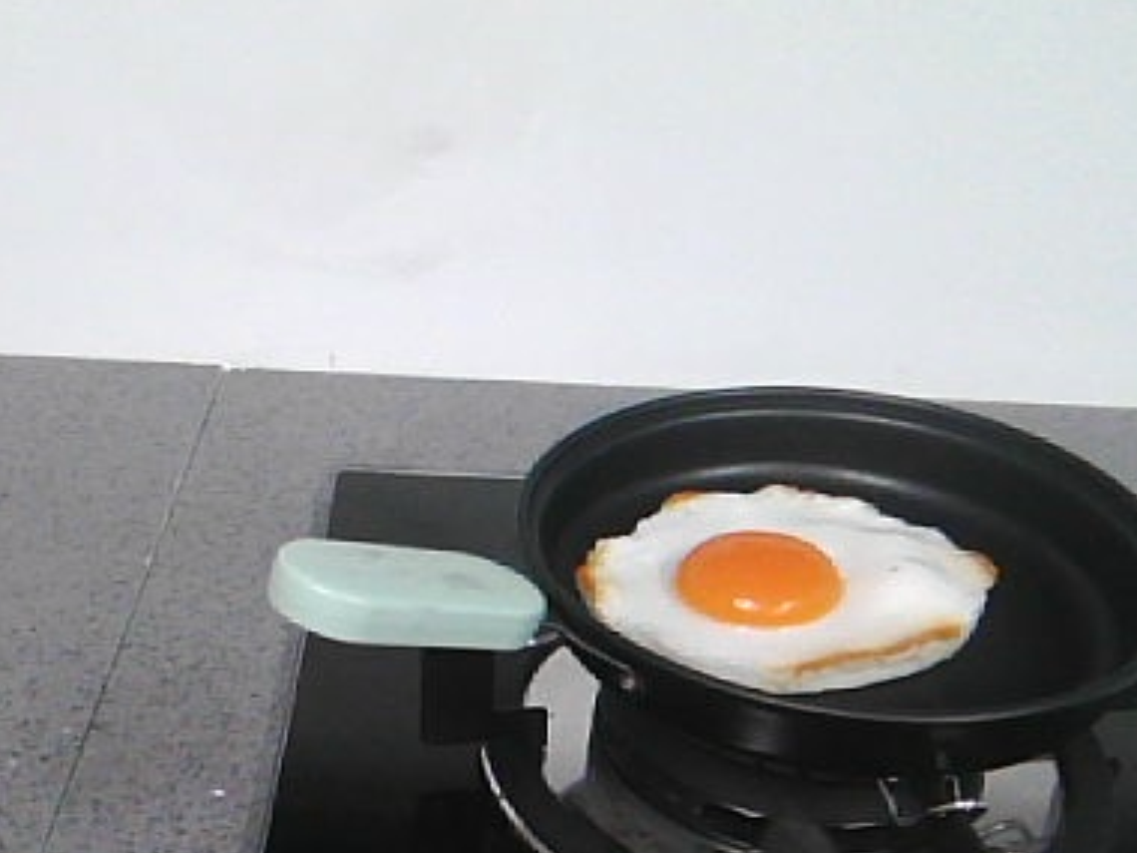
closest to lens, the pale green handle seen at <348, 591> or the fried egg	the pale green handle
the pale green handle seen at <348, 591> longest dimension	0.062 m
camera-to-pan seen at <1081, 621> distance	0.382 m
